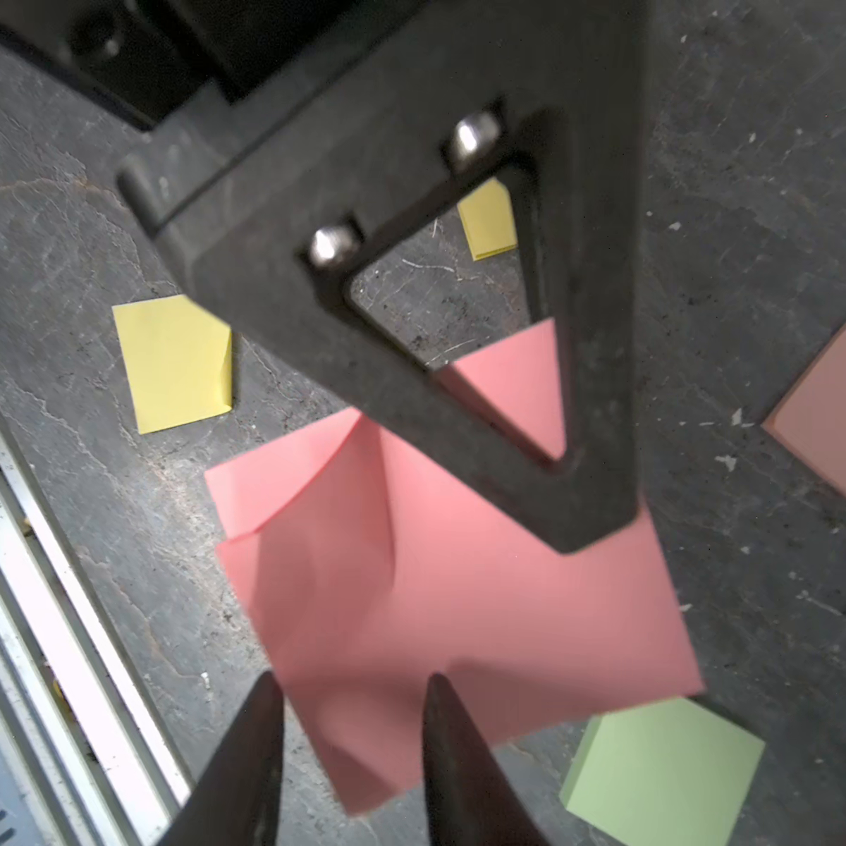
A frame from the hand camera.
The thin green page at pixel (663, 768) is the target. How far do I shift sideways and vertically to align? 6 inches right / 7 inches down
Compute the distance along the gripper's forward axis from the finger tips to the thin green page at pixel (663, 768). About 3 inches
Please find the distance between the pink page at pixel (390, 583) and the gripper's fingertips. About 1 inch
